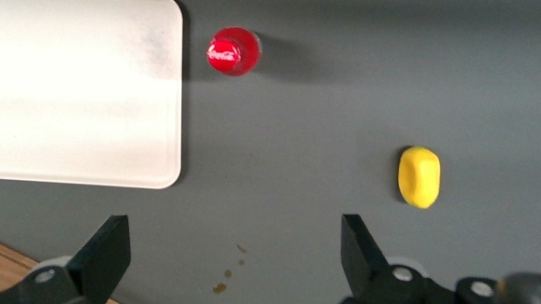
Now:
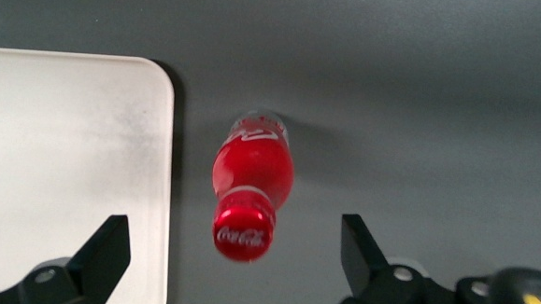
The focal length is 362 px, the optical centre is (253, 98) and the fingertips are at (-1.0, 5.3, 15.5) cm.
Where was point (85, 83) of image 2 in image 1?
[120, 13]
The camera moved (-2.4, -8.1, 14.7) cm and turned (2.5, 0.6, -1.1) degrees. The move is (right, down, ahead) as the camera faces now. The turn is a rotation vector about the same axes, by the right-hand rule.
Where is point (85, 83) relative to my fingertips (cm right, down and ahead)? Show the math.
In image 1: (120, 13)
Lens distortion: small
Without the rotation = (120, 13) rotated by (-2.5, -0.6, 1.1) degrees = (118, 27)
Shift in y = 27 − 83 = -56 px
Pixels from centre = 27 − 98 = -71 px
Depth = (focal length × move down − pixels from centre × move ahead) / shift = (362 × (-8.1) − (-71) × 14.7) / (-56) = (-2932.2 − (-1043.7)) / (-56) = -1888.5 / (-56) = 33.7 cm
Right of the camera ≈ -15.9 cm
Down from the camera ≈ -1.4 cm
Offset = (right, down, depth) − fingertips = (-15.9, -1.4, 33.7) − (-1.0, 5.3, 15.5) = (-14.9, -6.7, 18.2) cm
Between the fingers? no
